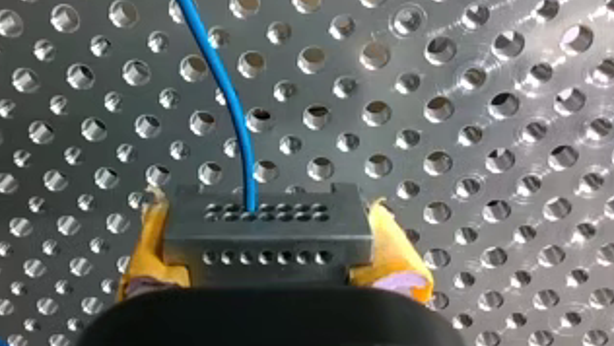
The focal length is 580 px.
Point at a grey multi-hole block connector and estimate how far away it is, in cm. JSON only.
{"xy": [292, 243], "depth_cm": 11.4}
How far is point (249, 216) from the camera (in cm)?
12.0
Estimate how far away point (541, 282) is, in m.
0.220
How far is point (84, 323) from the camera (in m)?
0.253
